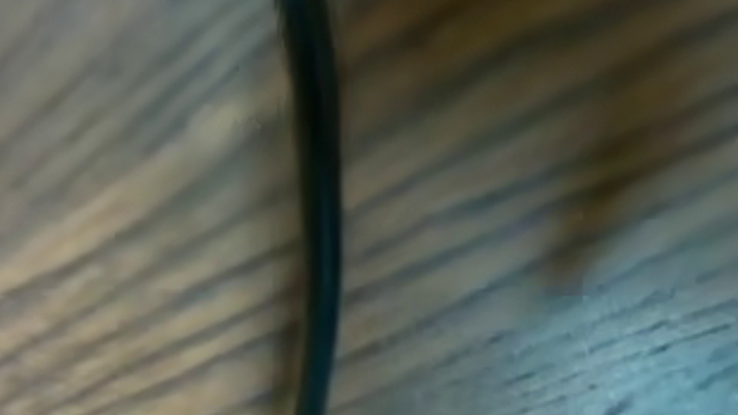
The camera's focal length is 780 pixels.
- Compute the depth of point (254,239) in camera coordinates. Use inches. Leave out the unit.
= 4.8
- Compute the depth of point (337,215) in camera coordinates. Use inches. Leave out the unit.
= 4.6
- Compute the depth of point (610,397) in camera coordinates. Use inches. Leave out the unit.
= 4.8
- Compute the depth of point (404,177) in camera coordinates. Use inches. Leave out the unit.
= 4.5
- Compute the depth of point (316,5) in camera coordinates. Use inches. Leave out the unit.
= 4.2
- Compute the depth of point (529,48) in camera coordinates. Use inches. Leave out the unit.
= 4.1
- Please report the distance between the lens and point (538,263). Use inches. Leave out the unit.
= 4.5
